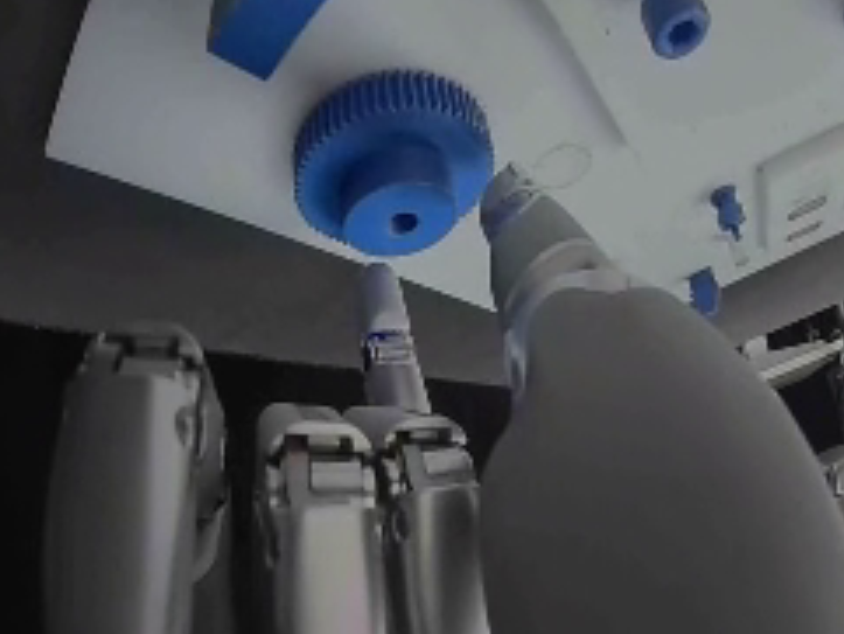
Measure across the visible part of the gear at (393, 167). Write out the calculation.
Real size: about 4.8 cm
Edges: (393, 71), (393, 257)
Size in pixels = 257 - 71 = 186 px
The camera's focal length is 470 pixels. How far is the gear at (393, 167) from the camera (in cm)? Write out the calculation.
Depth = focal length * real size / size in pixels = 470 * 4.8 / 186 = 12.1 cm
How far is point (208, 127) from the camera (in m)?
0.106
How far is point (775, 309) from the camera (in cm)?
51.1
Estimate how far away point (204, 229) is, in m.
0.148
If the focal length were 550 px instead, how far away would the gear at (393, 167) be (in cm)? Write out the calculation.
Depth = focal length * real size / size in pixels = 550 * 4.8 / 186 = 14.2 cm
